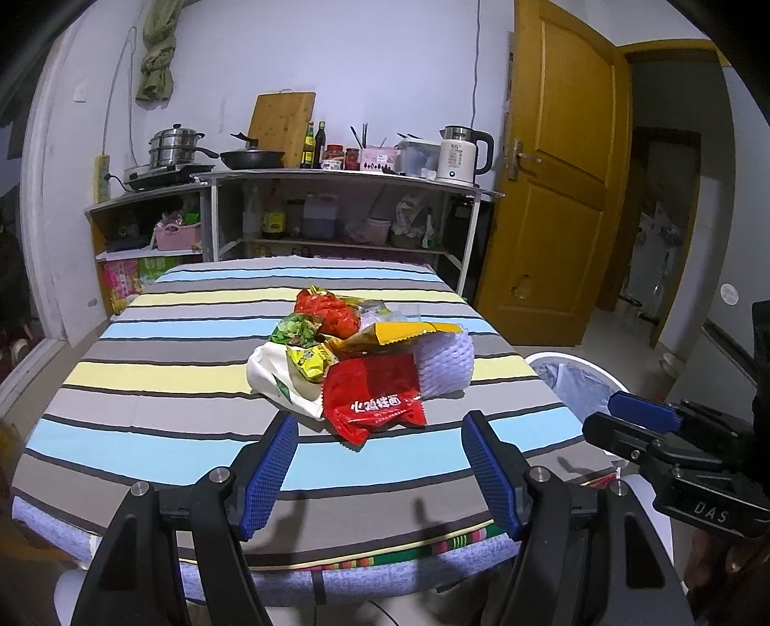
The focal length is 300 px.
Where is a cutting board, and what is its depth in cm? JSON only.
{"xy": [282, 116], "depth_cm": 106.6}
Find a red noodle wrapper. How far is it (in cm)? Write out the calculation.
Location: (367, 392)
Endpoints: (364, 357), (376, 427)
Size in pixels = √((376 − 364)² + (427 − 357)²) = 71 px
Actual size ≈ 5.7 cm
Distance from the camera = focal length × actual size / size in pixels = 300 × 5.7 / 71 = 24.1 cm
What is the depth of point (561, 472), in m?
0.20
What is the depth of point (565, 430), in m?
0.25
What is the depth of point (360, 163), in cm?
105.4
